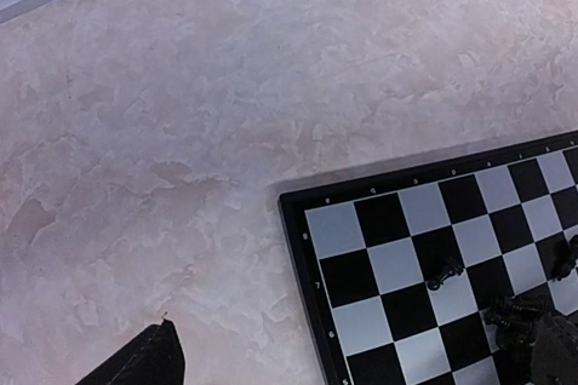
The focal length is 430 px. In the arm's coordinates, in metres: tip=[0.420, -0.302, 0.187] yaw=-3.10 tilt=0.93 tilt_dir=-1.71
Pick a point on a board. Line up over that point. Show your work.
Board: pixel (412, 358)
Going straight down, the gripper lands at: (290, 340)
Gap right in the image ≈ 0.074 m
Gap up in the image ≈ -0.014 m
Image right, in the arm's axes = (cos(yaw), sin(yaw)) = (cos(-3.10), sin(-3.10)) = (-0.999, -0.042)
Image up, in the arm's axes = (-sin(yaw), cos(yaw)) = (0.042, -0.999)
Move = gap right × image right + gap up × image up = 0.074 × (-0.999, -0.042) + (-0.014) × (0.042, -0.999) = (-0.075, 0.011) m
Goal = tip + move = (0.420, -0.302) + (-0.075, 0.011) = (0.345, -0.291) m
Distance to move = √((-0.075)² + 0.011²) = 0.076 m
Already lined up (within 0.02 m)? 0.076 ≥ 0.02, so no
